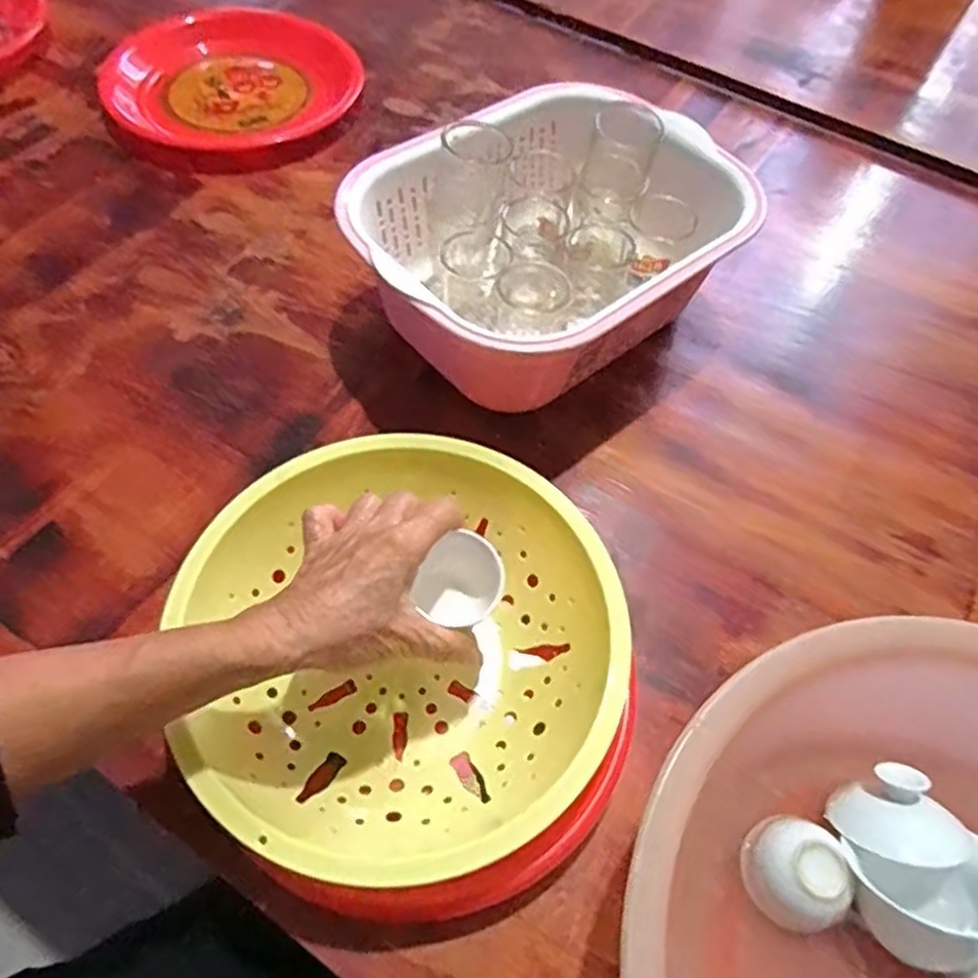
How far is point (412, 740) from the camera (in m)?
0.398
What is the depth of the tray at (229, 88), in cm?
78.3
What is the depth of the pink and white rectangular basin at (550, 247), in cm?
58.6
